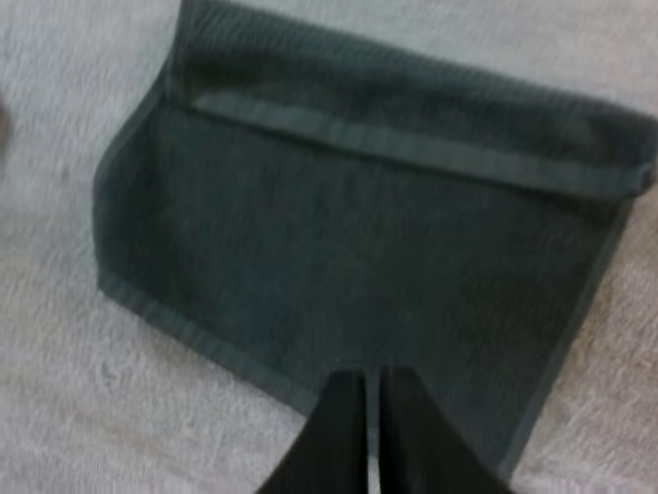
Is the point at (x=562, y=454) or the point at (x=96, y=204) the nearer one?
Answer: That would be the point at (x=562, y=454).
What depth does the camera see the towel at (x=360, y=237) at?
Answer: Depth: 35.4cm.
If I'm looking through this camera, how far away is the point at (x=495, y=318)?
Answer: 33.3cm, roughly.
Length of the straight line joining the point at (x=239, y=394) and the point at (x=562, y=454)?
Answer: Straight line: 17.6cm.
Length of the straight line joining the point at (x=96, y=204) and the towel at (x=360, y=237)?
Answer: Close to 16.9cm.
